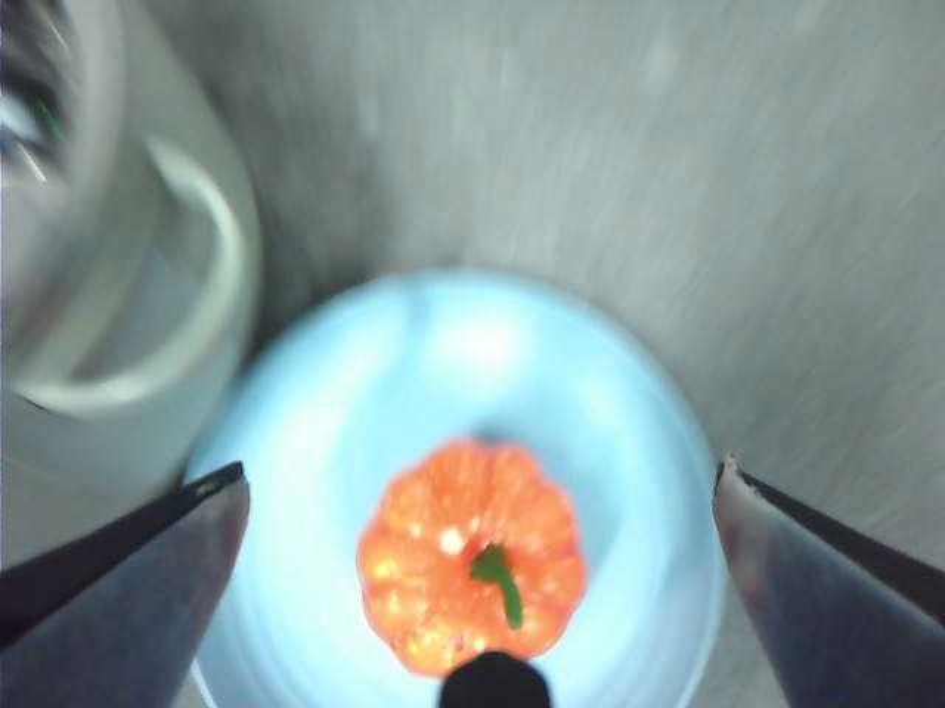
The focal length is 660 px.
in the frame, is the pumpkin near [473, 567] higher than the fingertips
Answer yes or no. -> No.
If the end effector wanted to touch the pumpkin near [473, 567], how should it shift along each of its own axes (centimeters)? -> Left by 0.3cm / down by 6.5cm / forward by 5.3cm.
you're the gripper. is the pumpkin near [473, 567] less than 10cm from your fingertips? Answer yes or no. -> Yes.
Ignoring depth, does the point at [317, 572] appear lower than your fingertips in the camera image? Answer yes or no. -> Yes.
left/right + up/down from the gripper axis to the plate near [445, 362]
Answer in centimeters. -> Left by 1.6cm / down by 3.5cm.
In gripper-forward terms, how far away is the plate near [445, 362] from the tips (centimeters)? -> 15.0cm.
